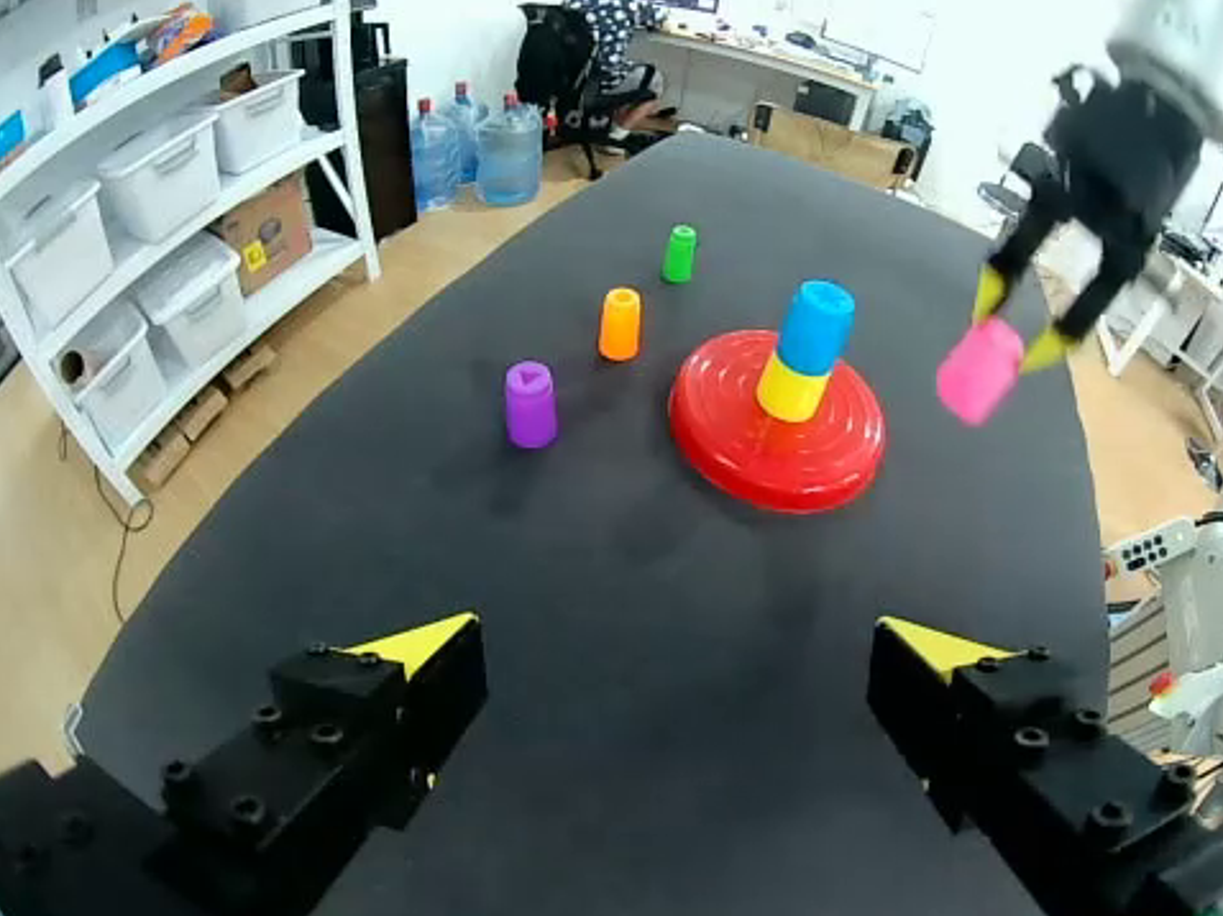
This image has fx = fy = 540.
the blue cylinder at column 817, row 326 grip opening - 1.6 in.
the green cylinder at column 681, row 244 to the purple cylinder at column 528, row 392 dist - 9.8 in.
